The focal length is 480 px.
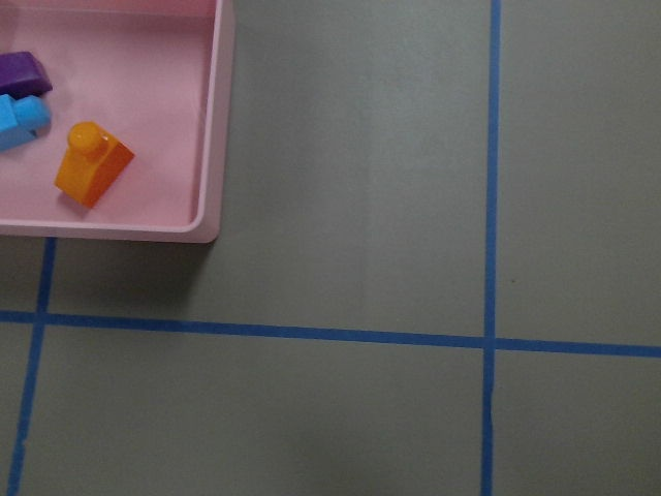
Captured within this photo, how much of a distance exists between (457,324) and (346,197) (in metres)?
0.15

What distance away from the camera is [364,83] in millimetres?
458

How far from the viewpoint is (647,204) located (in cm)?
45.0

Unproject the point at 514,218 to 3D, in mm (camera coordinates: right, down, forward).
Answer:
(170, -26, 443)

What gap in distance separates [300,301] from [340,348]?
0.06 metres

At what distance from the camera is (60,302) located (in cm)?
41.5

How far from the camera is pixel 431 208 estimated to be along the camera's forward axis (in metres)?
0.44

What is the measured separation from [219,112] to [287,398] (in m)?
0.24

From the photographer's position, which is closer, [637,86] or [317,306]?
[317,306]

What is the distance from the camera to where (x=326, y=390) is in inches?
16.24

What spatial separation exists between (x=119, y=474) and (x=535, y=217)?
42.8 cm

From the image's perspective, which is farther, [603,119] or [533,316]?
[603,119]

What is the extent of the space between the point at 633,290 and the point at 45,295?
52.6 centimetres

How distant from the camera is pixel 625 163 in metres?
0.46

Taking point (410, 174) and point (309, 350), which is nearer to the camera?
point (309, 350)

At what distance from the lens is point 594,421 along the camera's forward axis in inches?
16.43

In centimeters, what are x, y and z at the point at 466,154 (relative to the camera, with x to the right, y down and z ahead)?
(12.7, -8.7, 45.1)

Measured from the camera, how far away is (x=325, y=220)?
436 mm

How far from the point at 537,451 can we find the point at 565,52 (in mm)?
378

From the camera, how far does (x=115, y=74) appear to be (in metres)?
0.45

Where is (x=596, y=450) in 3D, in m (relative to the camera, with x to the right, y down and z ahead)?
(0.230, 0.177, 0.413)
